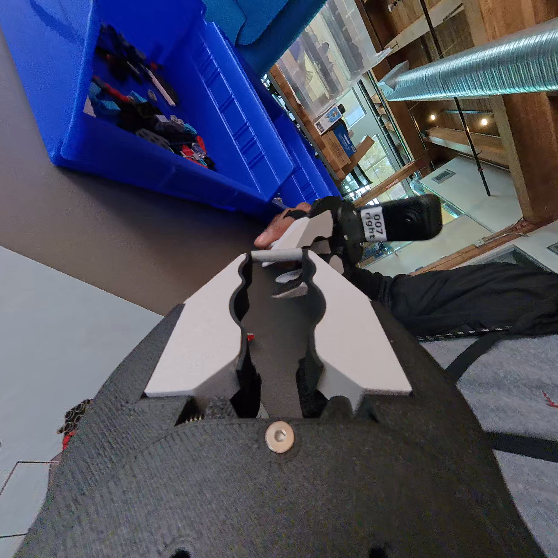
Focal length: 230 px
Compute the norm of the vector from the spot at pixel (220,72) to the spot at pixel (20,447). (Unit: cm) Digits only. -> 41.1
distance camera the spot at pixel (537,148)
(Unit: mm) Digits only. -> 2961
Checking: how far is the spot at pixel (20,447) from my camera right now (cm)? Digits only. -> 9.1
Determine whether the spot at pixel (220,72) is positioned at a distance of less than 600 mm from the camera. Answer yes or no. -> yes
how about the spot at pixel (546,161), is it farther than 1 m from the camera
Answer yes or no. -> yes
